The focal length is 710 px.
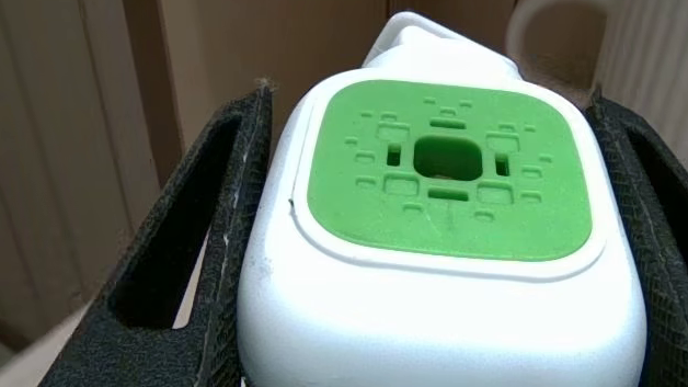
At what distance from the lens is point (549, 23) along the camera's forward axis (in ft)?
0.893

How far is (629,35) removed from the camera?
231 millimetres

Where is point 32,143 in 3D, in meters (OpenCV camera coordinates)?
(-0.328, -0.054, 0.757)

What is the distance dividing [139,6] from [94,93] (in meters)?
0.457

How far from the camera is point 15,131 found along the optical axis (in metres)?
0.762

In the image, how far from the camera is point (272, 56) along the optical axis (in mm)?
254

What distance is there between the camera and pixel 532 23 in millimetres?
271

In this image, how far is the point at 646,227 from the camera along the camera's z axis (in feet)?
0.262

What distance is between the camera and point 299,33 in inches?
10.49

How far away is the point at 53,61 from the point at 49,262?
1.103 ft

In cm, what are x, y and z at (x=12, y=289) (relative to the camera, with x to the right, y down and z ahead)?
(-46.6, 13.4, 102.7)

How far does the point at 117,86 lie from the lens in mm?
605

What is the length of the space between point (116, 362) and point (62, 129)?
27.02 inches

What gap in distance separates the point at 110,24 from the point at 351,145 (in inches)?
21.13

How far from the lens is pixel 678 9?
21.0 cm

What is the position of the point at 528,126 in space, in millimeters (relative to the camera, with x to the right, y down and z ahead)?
(23, -8, 87)
